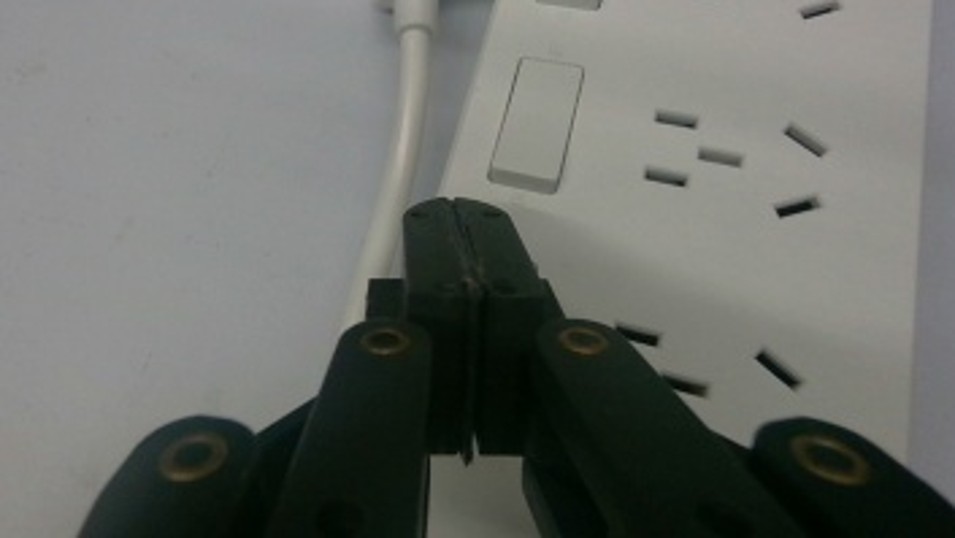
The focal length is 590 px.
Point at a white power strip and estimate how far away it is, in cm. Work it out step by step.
Location: (688, 139)
Edges: (455, 146), (920, 172)
Apparent span = √((920 - 455)² + (172 - 146)²) = 466 px
True span ≈ 8.5 cm
Depth = focal length × true span / apparent span = 590 × 8.5 / 466 = 10.8 cm
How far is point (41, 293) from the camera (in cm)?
15.6
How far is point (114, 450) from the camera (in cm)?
13.9
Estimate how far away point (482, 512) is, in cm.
8.8
